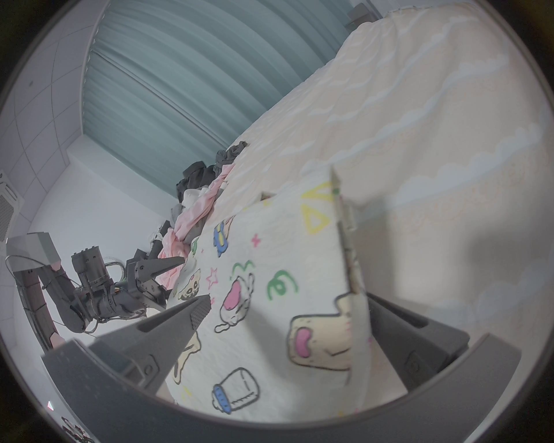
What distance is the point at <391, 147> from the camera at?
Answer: 9.9 centimetres
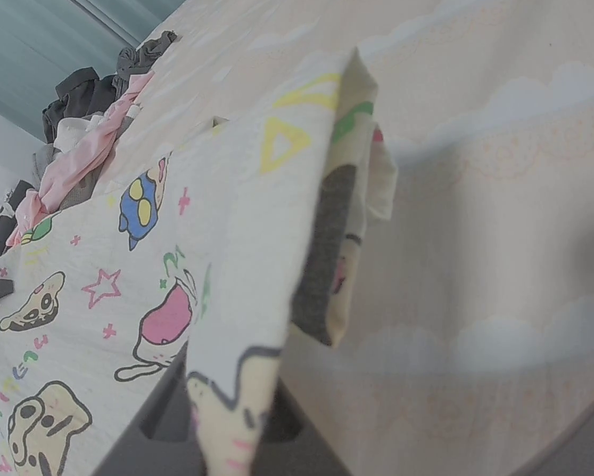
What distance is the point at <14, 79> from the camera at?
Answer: 107.5 centimetres
